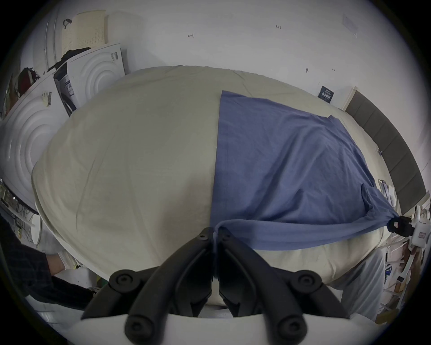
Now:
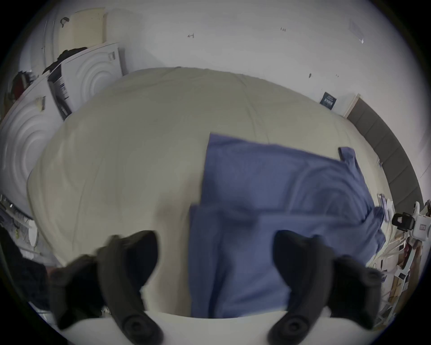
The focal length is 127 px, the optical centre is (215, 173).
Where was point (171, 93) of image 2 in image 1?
[175, 85]
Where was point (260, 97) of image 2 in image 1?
[258, 88]
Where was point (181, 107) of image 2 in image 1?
[186, 96]
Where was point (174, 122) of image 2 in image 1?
[180, 106]
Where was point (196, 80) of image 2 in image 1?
[198, 75]
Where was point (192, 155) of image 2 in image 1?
[197, 130]
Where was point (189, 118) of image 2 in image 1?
[193, 104]
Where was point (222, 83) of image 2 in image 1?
[222, 78]
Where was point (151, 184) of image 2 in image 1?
[160, 152]
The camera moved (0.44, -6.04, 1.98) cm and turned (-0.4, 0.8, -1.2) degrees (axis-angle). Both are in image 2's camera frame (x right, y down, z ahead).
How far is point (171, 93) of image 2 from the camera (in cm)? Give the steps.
Match in image 1: (175, 85)
Lens distortion: too large to triangulate
Estimated depth ≈ 38.9 cm
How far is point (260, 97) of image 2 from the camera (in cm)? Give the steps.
Match in image 1: (258, 88)
Lens distortion: too large to triangulate
Estimated depth ≈ 45.3 cm
